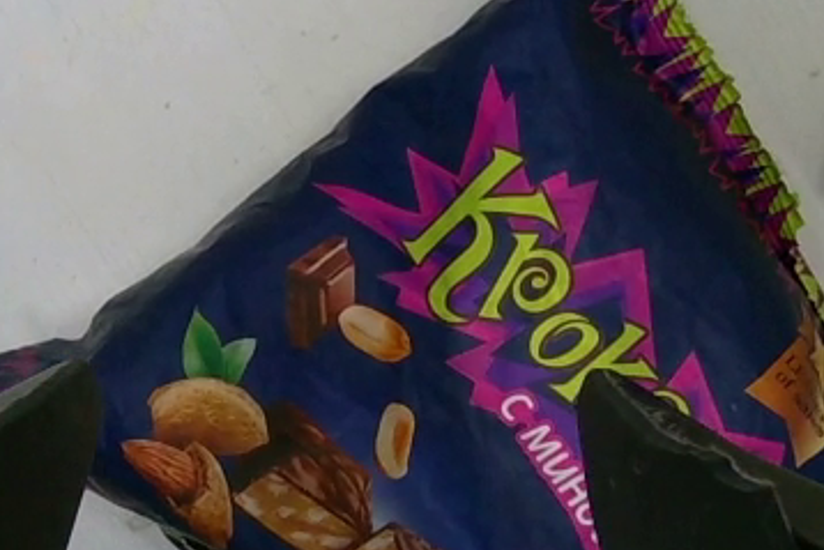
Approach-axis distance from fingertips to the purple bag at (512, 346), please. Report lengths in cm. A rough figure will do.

5 centimetres

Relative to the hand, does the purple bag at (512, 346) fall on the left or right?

Right

